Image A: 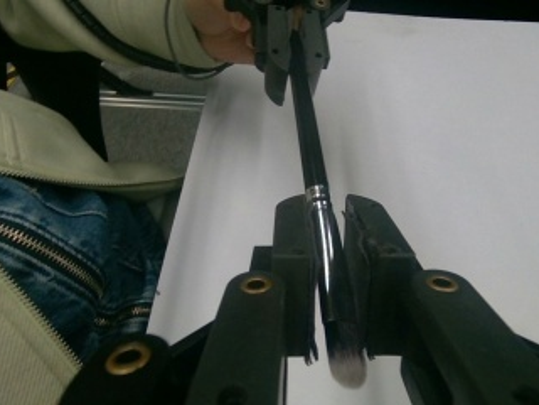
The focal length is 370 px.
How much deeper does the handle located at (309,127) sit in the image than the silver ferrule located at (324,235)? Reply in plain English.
The depth of the handle located at (309,127) exceeds that of the silver ferrule located at (324,235) by 1.8 in.

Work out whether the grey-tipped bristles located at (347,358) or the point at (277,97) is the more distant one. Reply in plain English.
Of the two, the grey-tipped bristles located at (347,358) and the point at (277,97), the farther is the point at (277,97).

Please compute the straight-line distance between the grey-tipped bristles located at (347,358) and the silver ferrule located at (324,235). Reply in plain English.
The direct distance between the grey-tipped bristles located at (347,358) and the silver ferrule located at (324,235) works out to 1.2 in.

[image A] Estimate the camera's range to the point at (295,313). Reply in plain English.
The point at (295,313) lies at roughly 3.0 in from the camera.

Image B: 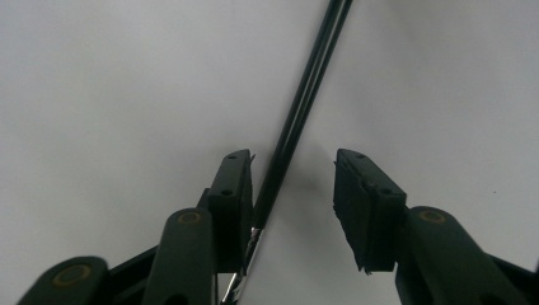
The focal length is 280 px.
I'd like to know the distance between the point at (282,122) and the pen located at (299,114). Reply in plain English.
Between the point at (282,122) and the pen located at (299,114), the distance is 0.3 in.

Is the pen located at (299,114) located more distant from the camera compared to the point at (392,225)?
Yes.

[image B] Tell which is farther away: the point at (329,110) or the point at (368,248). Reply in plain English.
Between the point at (329,110) and the point at (368,248), the greater distance from the camera belongs to the point at (329,110).

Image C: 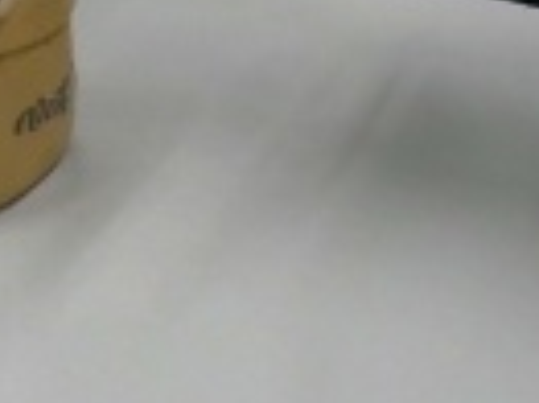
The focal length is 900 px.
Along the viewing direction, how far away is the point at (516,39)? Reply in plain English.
From where the picture was taken, the point at (516,39) is about 19.4 in away.

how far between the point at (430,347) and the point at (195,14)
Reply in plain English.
The estimated distance from the point at (195,14) to the point at (430,347) is 9.8 in.

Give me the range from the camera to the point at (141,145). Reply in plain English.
The scene depth at the point at (141,145) is 14.0 in.

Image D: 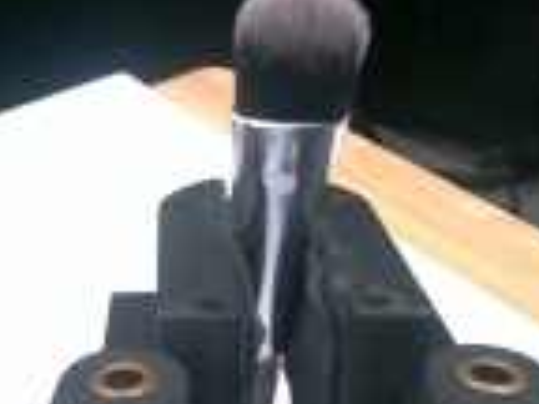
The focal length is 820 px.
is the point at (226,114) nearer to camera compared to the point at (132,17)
Yes.

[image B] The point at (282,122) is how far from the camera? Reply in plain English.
From the lens, the point at (282,122) is about 4.5 in away.

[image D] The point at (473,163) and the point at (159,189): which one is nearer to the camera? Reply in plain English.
Looking at the point at (473,163) and the point at (159,189), the camera sits closer to the point at (159,189).

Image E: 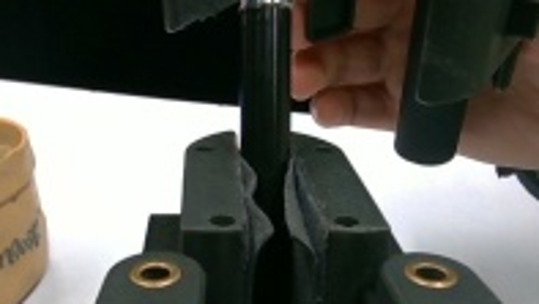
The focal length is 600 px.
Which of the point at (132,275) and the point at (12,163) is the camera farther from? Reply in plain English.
Of the point at (132,275) and the point at (12,163), the one with the larger depth is the point at (12,163).

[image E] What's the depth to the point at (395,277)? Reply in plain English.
Relative to the camera, the point at (395,277) sits at a depth of 3.0 in.

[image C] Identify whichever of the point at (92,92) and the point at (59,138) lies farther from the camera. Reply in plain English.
Of the pair the point at (92,92) and the point at (59,138), the one farther out is the point at (92,92).

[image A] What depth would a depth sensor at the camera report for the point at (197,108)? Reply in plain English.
The point at (197,108) lies at roughly 57.0 in from the camera.

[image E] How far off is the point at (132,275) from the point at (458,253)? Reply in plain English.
The distance separating the point at (458,253) and the point at (132,275) is roughly 12.0 in.

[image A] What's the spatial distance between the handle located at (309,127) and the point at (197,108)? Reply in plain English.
distance from the handle located at (309,127) to the point at (197,108) is roughly 54.4 in

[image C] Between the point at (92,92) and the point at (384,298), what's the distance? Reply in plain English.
The point at (92,92) and the point at (384,298) sit about 6.5 in from each other.

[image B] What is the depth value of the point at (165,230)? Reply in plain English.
As far as I can tell, the point at (165,230) is 2.4 in from the camera.

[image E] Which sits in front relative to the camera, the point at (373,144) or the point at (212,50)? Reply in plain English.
Of the two, the point at (373,144) and the point at (212,50), the one nearest the camera is the point at (373,144).

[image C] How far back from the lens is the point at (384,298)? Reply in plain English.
From the lens, the point at (384,298) is about 11.9 in away.

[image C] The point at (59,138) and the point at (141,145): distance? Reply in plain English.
The distance separating the point at (59,138) and the point at (141,145) is roughly 1.8 in.

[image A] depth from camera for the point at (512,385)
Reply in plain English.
The point at (512,385) appears at a camera distance of 1.7 in.

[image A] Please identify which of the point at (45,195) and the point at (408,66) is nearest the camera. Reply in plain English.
Of the two, the point at (45,195) and the point at (408,66), the one nearest the camera is the point at (45,195).

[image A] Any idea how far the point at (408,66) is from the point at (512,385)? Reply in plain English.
Going straight from the point at (408,66) to the point at (512,385) covers 16.7 in.

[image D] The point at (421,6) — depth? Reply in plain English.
Measured from the camera, the point at (421,6) is 63.9 in away.

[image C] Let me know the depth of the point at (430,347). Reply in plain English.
The point at (430,347) lies at roughly 11.2 in from the camera.

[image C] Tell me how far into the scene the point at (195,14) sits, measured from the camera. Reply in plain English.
The point at (195,14) sits 18.5 in from the camera.

